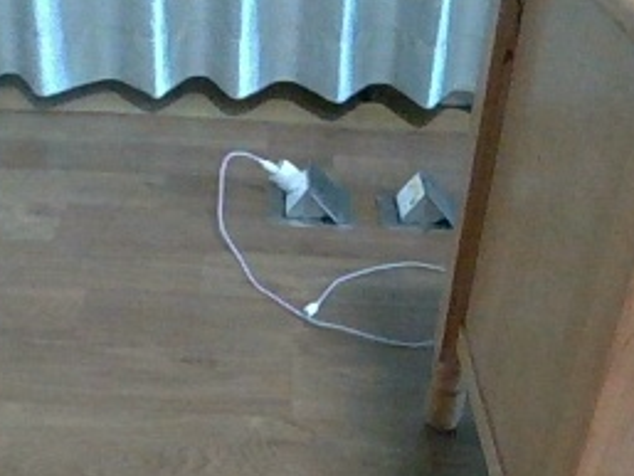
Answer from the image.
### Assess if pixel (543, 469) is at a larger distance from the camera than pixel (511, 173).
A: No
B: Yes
A

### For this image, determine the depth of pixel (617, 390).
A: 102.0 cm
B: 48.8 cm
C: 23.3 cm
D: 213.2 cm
B

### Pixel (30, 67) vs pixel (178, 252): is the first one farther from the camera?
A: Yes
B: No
A

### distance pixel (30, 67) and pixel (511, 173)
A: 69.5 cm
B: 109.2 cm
B

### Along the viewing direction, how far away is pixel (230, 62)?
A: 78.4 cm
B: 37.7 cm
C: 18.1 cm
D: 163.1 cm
D

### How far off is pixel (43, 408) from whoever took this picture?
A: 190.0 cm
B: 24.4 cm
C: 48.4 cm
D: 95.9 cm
D

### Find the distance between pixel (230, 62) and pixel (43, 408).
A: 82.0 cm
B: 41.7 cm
A

